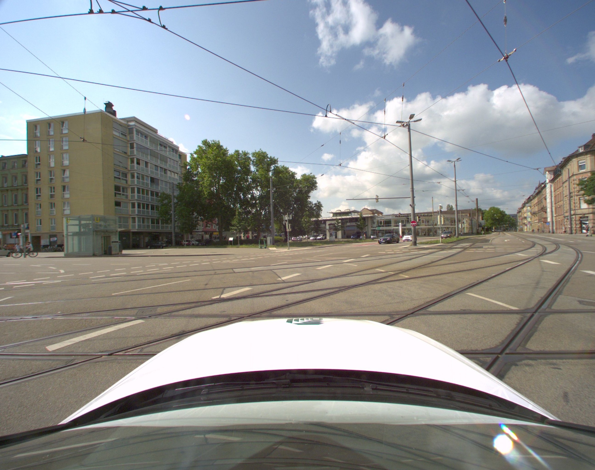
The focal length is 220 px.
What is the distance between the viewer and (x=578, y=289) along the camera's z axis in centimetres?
540

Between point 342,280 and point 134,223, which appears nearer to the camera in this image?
point 342,280

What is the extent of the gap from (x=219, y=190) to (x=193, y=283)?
38.8 meters

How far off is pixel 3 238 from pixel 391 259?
65062mm

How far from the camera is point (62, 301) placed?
5884 millimetres

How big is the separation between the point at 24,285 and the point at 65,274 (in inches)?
109

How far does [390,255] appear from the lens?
15.3 metres

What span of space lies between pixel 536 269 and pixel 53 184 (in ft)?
197

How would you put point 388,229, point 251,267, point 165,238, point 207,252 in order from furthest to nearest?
point 388,229 → point 165,238 → point 207,252 → point 251,267

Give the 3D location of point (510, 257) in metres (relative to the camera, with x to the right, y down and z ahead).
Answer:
(11.12, 1.24, 11.88)

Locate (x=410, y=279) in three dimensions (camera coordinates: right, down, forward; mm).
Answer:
(3477, 1447, 7110)

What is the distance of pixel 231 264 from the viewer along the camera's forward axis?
1315cm

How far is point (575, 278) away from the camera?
6.54m

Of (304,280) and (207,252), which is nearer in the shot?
(304,280)

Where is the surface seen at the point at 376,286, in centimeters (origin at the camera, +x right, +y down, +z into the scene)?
(214, 149, 633)

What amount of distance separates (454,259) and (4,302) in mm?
17191

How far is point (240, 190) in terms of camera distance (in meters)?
40.2

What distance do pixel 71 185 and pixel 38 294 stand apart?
4444 centimetres

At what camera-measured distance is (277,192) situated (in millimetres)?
45123

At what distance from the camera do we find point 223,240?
4973 cm

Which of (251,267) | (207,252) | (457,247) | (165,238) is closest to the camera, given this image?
(251,267)

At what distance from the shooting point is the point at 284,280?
7.71 metres

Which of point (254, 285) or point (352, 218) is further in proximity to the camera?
point (352, 218)
